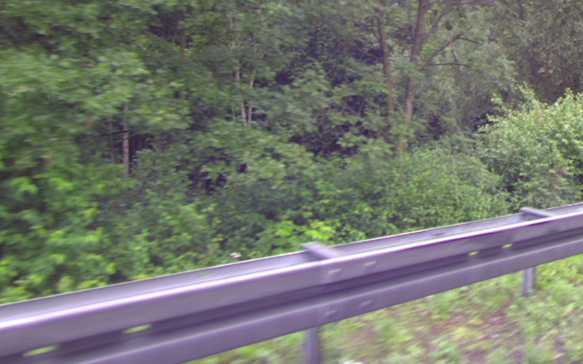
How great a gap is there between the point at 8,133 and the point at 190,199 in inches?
124

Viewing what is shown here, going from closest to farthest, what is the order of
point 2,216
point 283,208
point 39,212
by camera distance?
point 2,216
point 39,212
point 283,208

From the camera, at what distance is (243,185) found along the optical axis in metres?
10.0

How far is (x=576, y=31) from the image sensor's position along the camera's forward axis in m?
20.6

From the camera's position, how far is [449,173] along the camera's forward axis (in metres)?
11.9

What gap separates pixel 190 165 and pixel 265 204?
1.43 metres

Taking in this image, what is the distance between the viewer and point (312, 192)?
31.4ft

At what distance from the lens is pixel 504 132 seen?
14.4 m

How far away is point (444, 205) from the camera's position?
436 inches

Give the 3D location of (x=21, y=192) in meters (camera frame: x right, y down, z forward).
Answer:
(-2.82, 0.08, 6.91)

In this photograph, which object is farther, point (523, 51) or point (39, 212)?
point (523, 51)

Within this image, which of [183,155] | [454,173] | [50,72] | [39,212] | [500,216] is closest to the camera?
[50,72]

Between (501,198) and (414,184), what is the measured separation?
124 inches

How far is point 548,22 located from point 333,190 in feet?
47.3

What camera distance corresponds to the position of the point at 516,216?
12380 millimetres

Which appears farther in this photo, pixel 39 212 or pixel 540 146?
pixel 540 146

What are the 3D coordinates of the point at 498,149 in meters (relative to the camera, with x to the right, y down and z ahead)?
(4.82, -0.69, 13.75)

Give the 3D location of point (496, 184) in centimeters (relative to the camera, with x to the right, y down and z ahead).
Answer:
(450, 8, 1304)

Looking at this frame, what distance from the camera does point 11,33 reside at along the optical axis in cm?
1008

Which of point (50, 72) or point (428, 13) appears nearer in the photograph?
point (50, 72)

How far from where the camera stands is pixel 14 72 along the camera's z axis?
6363mm

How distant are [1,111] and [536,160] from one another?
1067 centimetres

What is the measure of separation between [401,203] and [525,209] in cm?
415
